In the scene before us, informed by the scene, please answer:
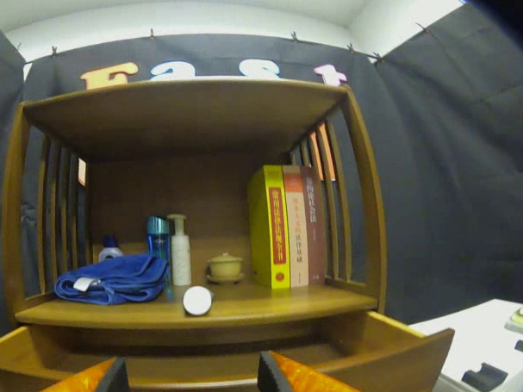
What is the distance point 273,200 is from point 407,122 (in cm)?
104.9

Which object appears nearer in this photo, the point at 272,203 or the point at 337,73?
the point at 272,203

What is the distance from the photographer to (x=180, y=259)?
0.622m

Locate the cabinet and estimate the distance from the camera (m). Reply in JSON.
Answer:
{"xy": [192, 211], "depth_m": 0.696}

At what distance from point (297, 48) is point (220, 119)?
979 millimetres

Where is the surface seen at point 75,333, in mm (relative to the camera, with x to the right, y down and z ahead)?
(-342, 290, 387)

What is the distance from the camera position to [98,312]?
0.321 metres

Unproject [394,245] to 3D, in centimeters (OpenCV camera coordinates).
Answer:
(54.1, 18.9, 102.2)

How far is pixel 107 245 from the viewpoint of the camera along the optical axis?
1.963ft

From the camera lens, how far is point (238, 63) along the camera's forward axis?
1085 millimetres

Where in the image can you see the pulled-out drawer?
(196, 375)

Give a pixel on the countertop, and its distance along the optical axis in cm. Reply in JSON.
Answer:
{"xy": [287, 303], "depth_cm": 39.9}

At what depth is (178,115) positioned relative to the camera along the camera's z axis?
494mm

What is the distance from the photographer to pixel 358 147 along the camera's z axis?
464 millimetres

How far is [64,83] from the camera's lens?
901 millimetres

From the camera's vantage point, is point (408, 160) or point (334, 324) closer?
point (334, 324)

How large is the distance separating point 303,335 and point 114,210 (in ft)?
1.864

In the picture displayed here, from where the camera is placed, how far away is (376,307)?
0.381m

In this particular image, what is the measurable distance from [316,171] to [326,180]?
0.037 metres

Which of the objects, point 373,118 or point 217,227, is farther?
point 373,118
